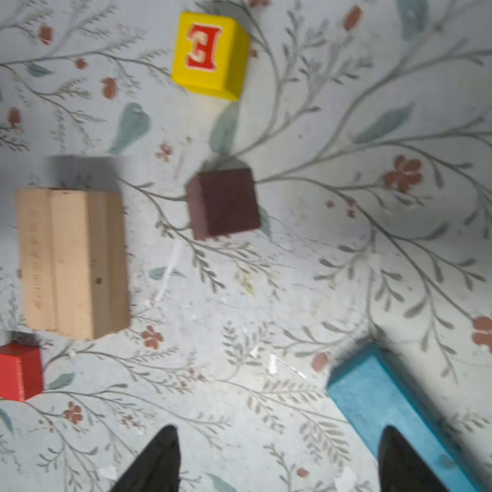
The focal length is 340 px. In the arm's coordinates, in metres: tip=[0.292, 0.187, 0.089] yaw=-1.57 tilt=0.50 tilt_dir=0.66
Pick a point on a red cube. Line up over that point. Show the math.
Red cube: pixel (13, 361)
Spot straight below the gripper: (326, 347)
Gap right in the image ≈ -0.203 m
Gap up in the image ≈ -0.025 m
Image right, in the arm's axes = (cos(yaw), sin(yaw)) = (cos(-1.57), sin(-1.57)) = (0.001, -1.000)
Image up, in the arm's axes = (-sin(yaw), cos(yaw)) = (1.000, 0.001)
Move = gap right × image right + gap up × image up = -0.203 × (0.001, -1.000) + (-0.025) × (1.000, 0.001) = (-0.025, 0.203) m
New position = tip + move = (0.292, 0.187) + (-0.025, 0.203) = (0.267, 0.390) m
Distance to move = √((-0.025)² + 0.203²) = 0.205 m
Lined up already (within 0.02 m)? 0.205 ≥ 0.02, so no
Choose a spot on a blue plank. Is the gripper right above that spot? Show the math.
Blue plank: pixel (371, 392)
Spot straight below the gripper: (326, 347)
Gap right in the image ≈ 0.023 m
Gap up in the image ≈ -0.012 m
Image right, in the arm's axes = (cos(yaw), sin(yaw)) = (cos(-1.57), sin(-1.57)) = (0.001, -1.000)
Image up, in the arm's axes = (-sin(yaw), cos(yaw)) = (1.000, 0.001)
Move = gap right × image right + gap up × image up = 0.023 × (0.001, -1.000) + (-0.012) × (1.000, 0.001) = (-0.012, -0.023) m
New position = tip + move = (0.292, 0.187) + (-0.012, -0.023) = (0.280, 0.164) m
Distance to move = √((-0.012)² + (-0.023)²) = 0.026 m
Lined up (within 0.02 m)? 0.026 ≥ 0.02, so no
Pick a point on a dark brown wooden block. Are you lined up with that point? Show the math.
Dark brown wooden block: pixel (222, 193)
Spot straight below the gripper: (326, 347)
Gap right in the image ≈ -0.048 m
Gap up in the image ≈ 0.073 m
Image right, in the arm's axes = (cos(yaw), sin(yaw)) = (cos(-1.57), sin(-1.57)) = (0.001, -1.000)
Image up, in the arm's axes = (-sin(yaw), cos(yaw)) = (1.000, 0.001)
Move = gap right × image right + gap up × image up = -0.048 × (0.001, -1.000) + 0.073 × (1.000, 0.001) = (0.073, 0.048) m
New position = tip + move = (0.292, 0.187) + (0.073, 0.048) = (0.365, 0.235) m
Distance to move = √(0.073² + 0.048²) = 0.087 m
Lined up (within 0.02 m)? 0.087 ≥ 0.02, so no
